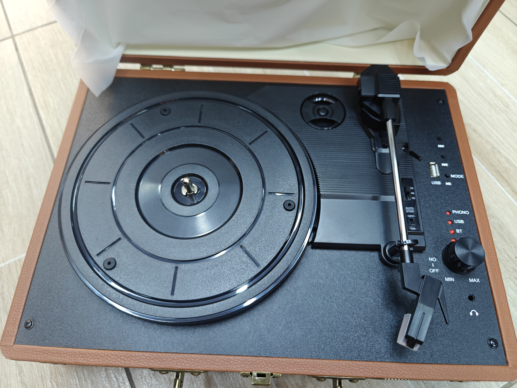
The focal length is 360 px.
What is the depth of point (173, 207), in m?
0.278
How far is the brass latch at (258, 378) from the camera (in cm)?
24.6
